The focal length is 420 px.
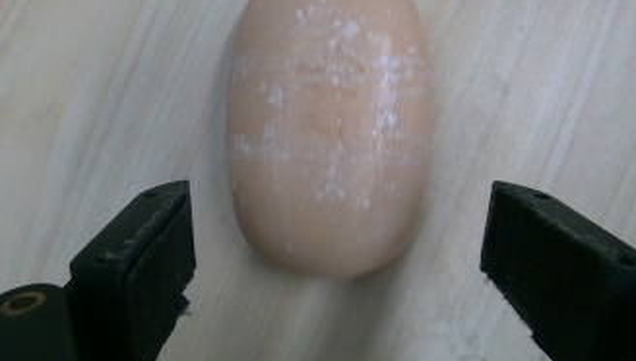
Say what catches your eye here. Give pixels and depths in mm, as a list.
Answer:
- peach soap bar (326, 113): 112 mm

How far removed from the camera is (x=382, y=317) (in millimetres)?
136

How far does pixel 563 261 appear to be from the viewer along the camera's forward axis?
7.5 centimetres

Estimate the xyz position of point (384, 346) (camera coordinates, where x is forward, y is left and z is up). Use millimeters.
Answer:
(136, -21, -53)

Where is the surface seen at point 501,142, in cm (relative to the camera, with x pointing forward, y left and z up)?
(13.9, -5.9, 1.2)

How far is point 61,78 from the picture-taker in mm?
138

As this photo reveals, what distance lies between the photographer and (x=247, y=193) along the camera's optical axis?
11.4cm

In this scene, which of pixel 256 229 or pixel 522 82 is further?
pixel 522 82

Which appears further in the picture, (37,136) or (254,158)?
(37,136)

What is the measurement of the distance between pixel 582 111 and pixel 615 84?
0.046 feet

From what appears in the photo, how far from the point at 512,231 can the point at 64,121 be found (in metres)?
0.138

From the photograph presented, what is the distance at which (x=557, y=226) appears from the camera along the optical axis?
0.253 ft

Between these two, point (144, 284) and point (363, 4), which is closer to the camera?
point (144, 284)

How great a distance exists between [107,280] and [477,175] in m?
0.114

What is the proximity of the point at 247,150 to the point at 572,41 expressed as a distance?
0.369 ft

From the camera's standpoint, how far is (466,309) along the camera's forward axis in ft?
0.447

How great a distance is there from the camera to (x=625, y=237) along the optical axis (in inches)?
5.41

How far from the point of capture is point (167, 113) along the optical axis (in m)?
0.138
